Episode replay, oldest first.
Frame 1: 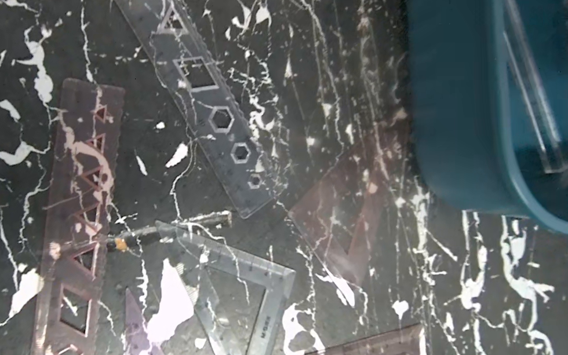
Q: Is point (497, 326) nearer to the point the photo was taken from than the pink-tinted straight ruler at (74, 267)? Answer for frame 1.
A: no
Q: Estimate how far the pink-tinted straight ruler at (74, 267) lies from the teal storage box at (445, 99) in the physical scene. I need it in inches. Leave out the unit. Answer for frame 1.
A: 8.5
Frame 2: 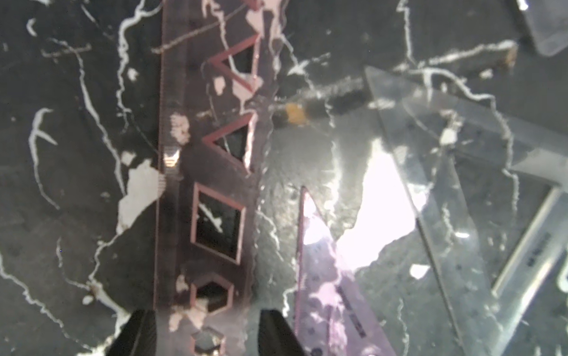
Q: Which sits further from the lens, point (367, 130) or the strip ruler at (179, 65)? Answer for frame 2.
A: point (367, 130)
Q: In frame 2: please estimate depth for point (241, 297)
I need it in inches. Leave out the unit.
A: 4.2
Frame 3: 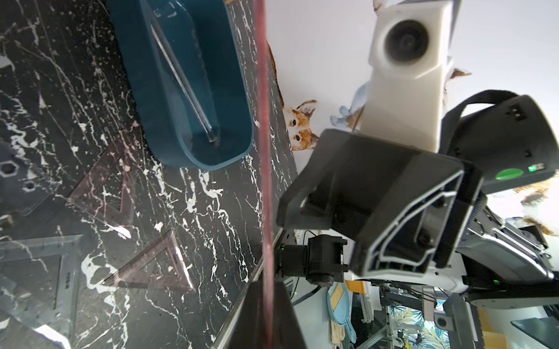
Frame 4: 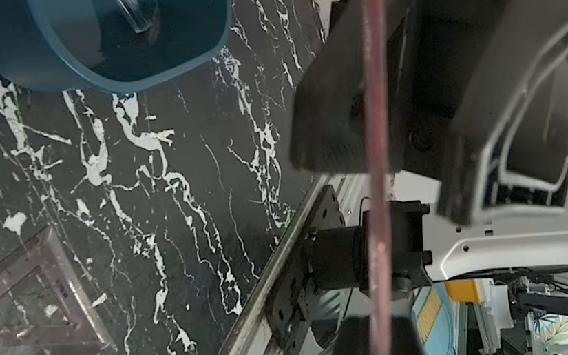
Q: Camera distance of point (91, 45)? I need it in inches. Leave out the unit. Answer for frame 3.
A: 8.6
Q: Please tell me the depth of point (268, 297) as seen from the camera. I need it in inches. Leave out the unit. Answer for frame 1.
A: 8.8
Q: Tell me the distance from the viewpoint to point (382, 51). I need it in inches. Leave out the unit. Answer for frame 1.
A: 10.6
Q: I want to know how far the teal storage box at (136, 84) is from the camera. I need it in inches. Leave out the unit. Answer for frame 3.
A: 9.4
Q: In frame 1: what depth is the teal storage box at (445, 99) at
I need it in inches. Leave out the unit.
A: 9.6
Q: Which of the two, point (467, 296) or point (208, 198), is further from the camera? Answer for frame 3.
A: point (467, 296)
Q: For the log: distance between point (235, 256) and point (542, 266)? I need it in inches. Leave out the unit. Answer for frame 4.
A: 11.9
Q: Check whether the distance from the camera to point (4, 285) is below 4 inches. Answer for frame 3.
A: no
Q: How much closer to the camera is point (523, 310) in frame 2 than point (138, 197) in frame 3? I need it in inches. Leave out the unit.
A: 4.5
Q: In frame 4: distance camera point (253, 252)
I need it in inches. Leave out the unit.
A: 18.9
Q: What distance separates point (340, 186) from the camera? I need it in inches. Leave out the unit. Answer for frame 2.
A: 4.0
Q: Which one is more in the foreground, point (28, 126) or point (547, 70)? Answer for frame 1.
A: point (28, 126)
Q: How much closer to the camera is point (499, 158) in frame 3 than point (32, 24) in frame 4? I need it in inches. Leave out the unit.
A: 1.4
